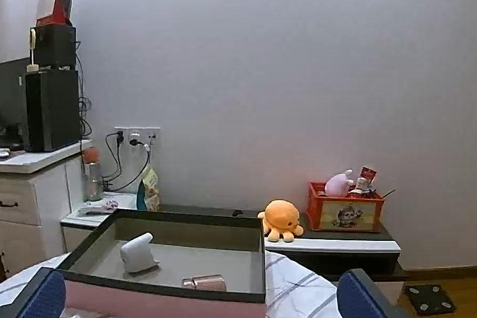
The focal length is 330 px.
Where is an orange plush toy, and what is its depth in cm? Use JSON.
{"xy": [280, 218], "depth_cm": 124.5}
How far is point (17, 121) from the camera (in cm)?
147.5
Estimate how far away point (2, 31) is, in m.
1.550
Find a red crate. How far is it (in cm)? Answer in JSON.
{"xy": [342, 214], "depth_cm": 127.3}
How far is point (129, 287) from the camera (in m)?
0.375
